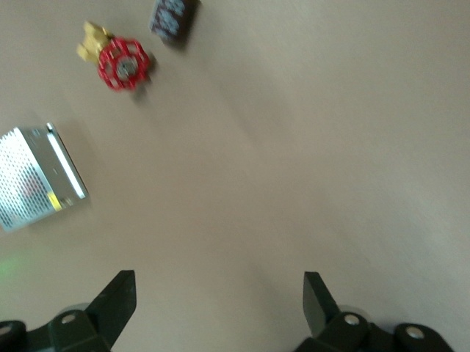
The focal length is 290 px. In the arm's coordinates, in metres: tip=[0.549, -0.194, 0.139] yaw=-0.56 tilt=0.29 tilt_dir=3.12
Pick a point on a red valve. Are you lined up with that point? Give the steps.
Red valve: at (123, 63)
Where the gripper would land: (261, 206)
Error right in the picture ≈ -0.125 m
Error up in the picture ≈ 0.146 m
Picture right, in the arm's axes = (cos(yaw), sin(yaw)) = (cos(-0.56), sin(-0.56)) = (0.847, -0.531)
Picture up, in the arm's axes = (-sin(yaw), cos(yaw)) = (0.531, 0.847)
Move = error right × picture right + error up × picture up = -0.125 × (0.847, -0.531) + 0.146 × (0.531, 0.847) = (-0.028, 0.190) m
New position = tip + move = (0.549, -0.194) + (-0.028, 0.190) = (0.521, -0.004) m
Length of the move = √((-0.028)² + 0.190²) = 0.192 m
Lined up (within 0.02 m)? 0.192 ≥ 0.02, so no
